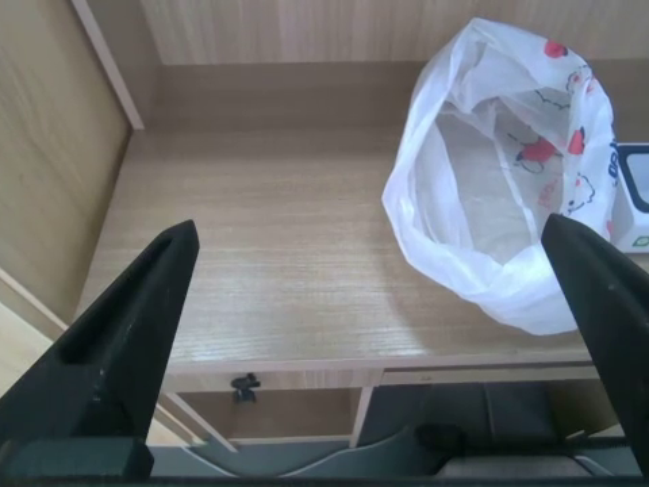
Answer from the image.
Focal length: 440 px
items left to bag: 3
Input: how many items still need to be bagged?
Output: 3 items
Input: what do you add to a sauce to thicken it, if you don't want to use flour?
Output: A cornstarch slurry
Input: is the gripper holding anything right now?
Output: No, nothing between the fingers
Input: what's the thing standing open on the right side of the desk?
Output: A white plastic bag with red prints
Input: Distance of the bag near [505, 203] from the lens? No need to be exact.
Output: 533 mm
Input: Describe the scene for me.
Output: A light wood-look desk is seen from above, between two black gripper fingers. An open white plastic bag with red and dark printed designs sits on the right, with part of a white box behind it at the edge. Below the desktop there is an open wooden compartment and a pale cable running across the dark area underneath.
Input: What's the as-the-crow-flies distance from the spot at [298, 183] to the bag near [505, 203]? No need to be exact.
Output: 253 mm
